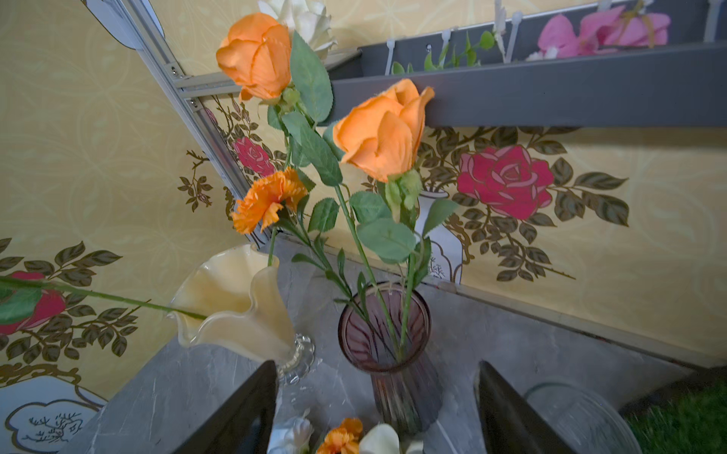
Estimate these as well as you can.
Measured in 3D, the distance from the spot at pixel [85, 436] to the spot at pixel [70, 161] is 0.460 meters.
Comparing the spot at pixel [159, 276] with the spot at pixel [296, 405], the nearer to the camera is the spot at pixel [296, 405].
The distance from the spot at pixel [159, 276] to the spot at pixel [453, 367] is 0.672 meters.
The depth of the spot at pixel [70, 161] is 0.454 meters.
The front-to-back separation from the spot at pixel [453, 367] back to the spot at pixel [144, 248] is 0.148 meters.
